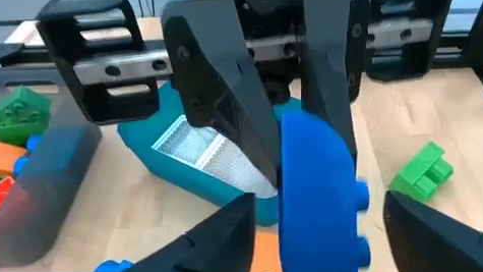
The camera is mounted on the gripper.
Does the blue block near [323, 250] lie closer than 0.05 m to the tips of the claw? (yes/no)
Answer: Yes.
